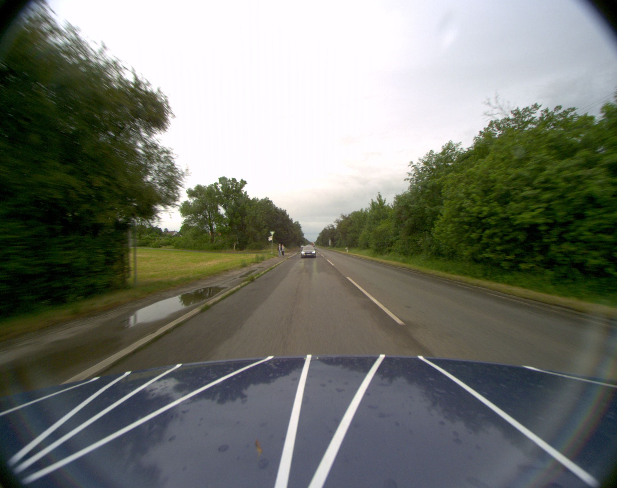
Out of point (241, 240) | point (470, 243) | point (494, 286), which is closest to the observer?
point (494, 286)

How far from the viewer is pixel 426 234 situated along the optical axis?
750 inches

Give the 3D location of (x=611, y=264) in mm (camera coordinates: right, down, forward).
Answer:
(9350, 565, 6702)

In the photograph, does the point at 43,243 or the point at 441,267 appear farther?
the point at 441,267

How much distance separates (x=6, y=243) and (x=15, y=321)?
1672 mm

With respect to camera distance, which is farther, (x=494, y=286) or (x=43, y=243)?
(x=494, y=286)

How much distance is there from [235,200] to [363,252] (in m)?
31.7

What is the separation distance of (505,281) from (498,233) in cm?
216

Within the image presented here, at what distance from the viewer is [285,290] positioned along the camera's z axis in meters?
8.18

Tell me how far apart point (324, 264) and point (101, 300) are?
13.8m

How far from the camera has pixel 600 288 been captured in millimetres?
6818

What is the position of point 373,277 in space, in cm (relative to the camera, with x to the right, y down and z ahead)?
(314, 156, 1074)

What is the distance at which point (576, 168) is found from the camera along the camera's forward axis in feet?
24.4

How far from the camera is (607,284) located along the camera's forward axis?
6.73 metres

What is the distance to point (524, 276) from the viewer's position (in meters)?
8.32

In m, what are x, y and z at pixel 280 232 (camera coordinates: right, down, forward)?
(-6.97, -3.37, 51.20)

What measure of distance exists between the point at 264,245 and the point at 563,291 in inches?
1588

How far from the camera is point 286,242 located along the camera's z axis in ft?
175

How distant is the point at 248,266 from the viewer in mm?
15770

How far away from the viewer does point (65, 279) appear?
5.45 meters

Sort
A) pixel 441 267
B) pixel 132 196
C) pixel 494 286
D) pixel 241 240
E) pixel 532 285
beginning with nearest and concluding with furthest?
pixel 132 196 → pixel 532 285 → pixel 494 286 → pixel 441 267 → pixel 241 240

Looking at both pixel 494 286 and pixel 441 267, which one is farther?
pixel 441 267

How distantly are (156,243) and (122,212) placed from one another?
60226 millimetres
